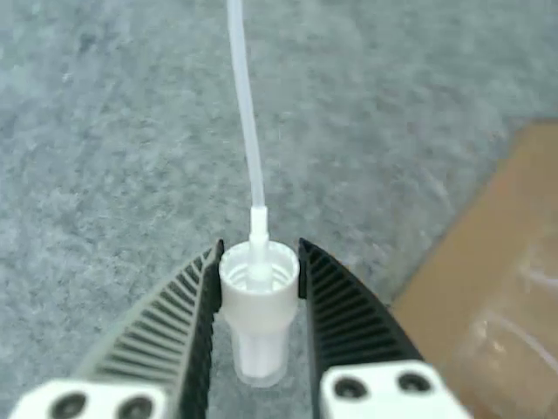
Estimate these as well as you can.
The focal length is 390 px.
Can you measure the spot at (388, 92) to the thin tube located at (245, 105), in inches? 2.9in
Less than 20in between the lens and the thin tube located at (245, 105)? Yes
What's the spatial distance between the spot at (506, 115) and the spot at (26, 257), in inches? 9.9in
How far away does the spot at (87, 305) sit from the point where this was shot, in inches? 7.0in
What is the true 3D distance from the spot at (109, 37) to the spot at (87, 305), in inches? 4.6in
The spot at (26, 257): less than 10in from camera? Yes
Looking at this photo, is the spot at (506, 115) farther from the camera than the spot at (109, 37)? Yes
